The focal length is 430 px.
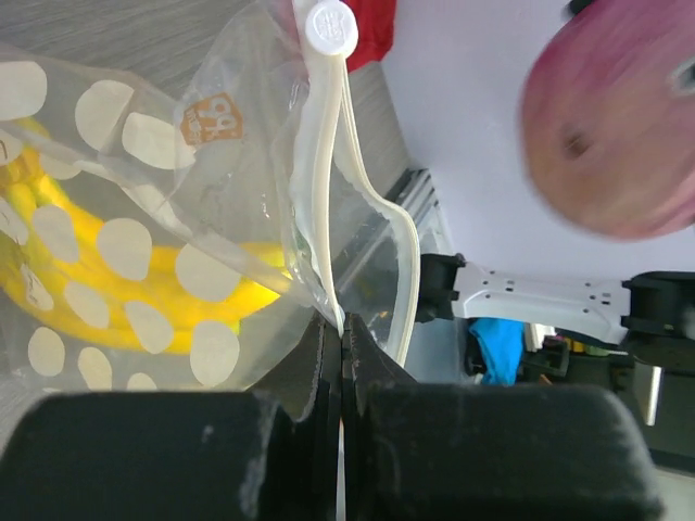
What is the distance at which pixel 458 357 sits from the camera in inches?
37.73

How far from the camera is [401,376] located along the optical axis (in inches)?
3.40

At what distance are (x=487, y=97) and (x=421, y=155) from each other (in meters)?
0.16

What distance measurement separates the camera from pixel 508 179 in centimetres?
77.6

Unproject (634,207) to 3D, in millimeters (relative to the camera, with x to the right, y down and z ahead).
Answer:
(102, -20, 150)

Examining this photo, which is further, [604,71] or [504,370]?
[504,370]

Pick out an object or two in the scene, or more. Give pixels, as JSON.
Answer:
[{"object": "zipper strip", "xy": [323, 207]}, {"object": "banana", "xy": [95, 256]}]

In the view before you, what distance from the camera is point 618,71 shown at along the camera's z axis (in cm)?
13.5

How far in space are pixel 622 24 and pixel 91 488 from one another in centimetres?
17.2

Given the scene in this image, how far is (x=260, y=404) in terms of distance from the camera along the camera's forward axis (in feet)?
0.11

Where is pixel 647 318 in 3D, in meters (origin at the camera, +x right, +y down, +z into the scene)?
(0.325, 0.061, 0.459)

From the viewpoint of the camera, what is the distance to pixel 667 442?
11.822 feet

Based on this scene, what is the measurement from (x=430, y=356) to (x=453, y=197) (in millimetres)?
320

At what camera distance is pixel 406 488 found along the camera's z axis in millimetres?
30

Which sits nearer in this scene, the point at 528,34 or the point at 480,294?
the point at 480,294

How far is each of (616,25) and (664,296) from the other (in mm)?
432

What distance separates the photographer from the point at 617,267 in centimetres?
78.4

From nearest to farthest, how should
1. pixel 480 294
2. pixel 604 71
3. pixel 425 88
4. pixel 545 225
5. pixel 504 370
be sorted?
pixel 604 71
pixel 480 294
pixel 425 88
pixel 545 225
pixel 504 370
